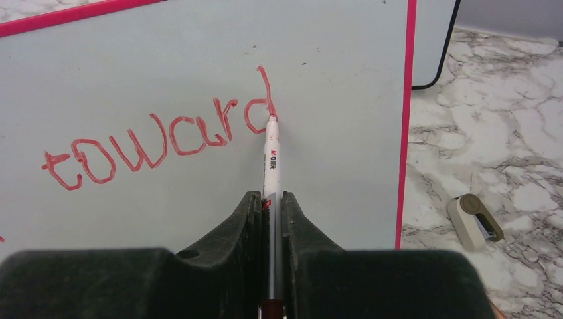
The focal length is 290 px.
**For this image, determine the depth of the white marker at (x=271, y=156). Give it in cm.**
16.3 cm

**Pick the nearer of the spot at (x=168, y=228) and the spot at (x=279, y=213).**
The spot at (x=279, y=213)

**Check if the spot at (x=546, y=234) is closer to camera than the spot at (x=517, y=116).**
Yes

**Which sits in front relative to the camera, the spot at (x=56, y=64) or the spot at (x=508, y=294)?**
The spot at (x=56, y=64)

**How far does the spot at (x=524, y=162) lie from the point of view of this shot (cm)?**
40.1 cm

